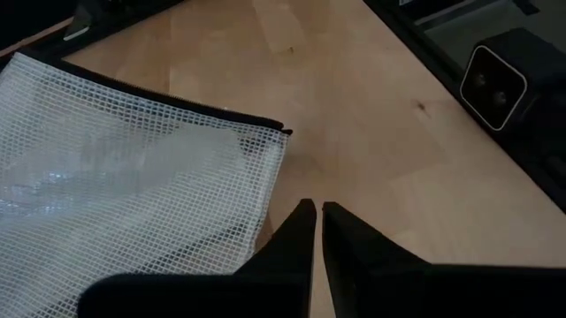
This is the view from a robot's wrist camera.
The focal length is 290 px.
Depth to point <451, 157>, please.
~19 centimetres
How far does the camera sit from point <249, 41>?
~35 centimetres
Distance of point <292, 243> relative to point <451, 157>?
~17 centimetres
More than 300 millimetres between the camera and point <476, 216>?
no
